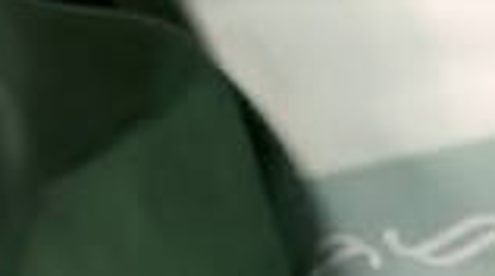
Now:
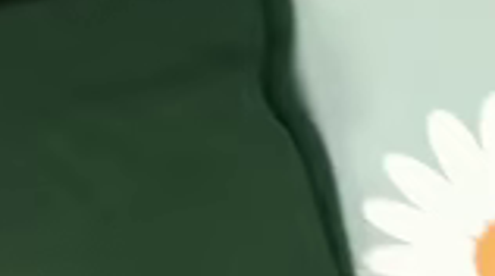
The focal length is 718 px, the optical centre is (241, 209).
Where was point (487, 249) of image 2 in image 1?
out of view
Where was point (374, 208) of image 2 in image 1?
out of view
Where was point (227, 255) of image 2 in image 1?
out of view
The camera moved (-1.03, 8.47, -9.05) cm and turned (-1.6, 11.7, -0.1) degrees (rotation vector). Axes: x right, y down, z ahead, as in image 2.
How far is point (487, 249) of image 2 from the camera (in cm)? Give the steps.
Same point in image 1: out of view, so can't triangulate
Estimated depth ≈ 25.0 cm
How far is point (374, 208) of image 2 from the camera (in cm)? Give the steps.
Same point in image 1: out of view, so can't triangulate
Estimated depth ≈ 26.3 cm
